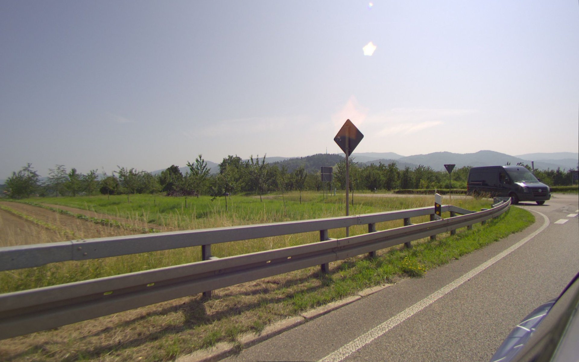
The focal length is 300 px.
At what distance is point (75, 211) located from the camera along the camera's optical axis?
25.6m

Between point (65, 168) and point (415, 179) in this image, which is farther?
point (415, 179)

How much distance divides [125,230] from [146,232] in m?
1.79

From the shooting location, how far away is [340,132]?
689 cm

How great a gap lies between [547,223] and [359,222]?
27.7 feet

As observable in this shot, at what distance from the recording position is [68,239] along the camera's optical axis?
13.5 metres

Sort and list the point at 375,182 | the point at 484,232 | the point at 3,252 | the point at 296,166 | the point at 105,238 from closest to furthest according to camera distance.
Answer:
the point at 484,232, the point at 3,252, the point at 105,238, the point at 296,166, the point at 375,182

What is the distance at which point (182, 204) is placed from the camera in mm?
29259

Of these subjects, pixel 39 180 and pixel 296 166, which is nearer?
pixel 296 166

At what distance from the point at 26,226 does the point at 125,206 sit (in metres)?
11.5

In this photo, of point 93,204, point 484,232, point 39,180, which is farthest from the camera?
point 39,180

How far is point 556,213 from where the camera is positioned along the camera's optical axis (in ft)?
43.7

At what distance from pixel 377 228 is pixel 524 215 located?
6.71 meters

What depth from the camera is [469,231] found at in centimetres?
802

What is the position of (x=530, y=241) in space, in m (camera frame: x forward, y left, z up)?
(7.33, -5.99, -1.50)

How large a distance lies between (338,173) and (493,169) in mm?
48066

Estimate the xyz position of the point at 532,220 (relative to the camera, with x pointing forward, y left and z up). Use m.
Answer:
(10.81, -8.91, -1.50)

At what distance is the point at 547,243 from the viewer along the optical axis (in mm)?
7104

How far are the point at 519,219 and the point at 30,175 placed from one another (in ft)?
292

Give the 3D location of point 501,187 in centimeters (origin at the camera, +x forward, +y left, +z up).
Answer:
(2066, -1492, -66)

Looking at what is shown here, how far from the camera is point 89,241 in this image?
42.4 feet

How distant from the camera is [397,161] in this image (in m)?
60.8

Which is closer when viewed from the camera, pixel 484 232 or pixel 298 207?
pixel 484 232
